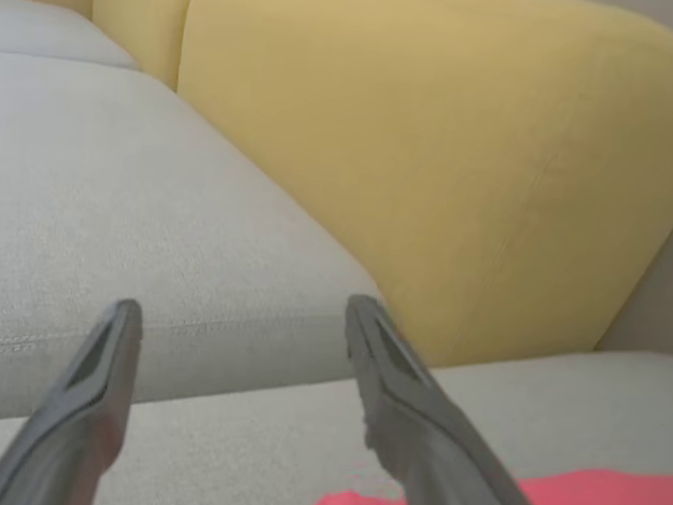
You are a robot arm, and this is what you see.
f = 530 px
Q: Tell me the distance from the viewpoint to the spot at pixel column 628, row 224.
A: around 65.1 cm
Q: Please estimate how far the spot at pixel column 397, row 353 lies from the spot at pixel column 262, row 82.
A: around 97.1 cm
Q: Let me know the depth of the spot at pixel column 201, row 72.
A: around 123.5 cm
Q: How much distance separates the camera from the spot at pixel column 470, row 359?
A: around 66.3 cm
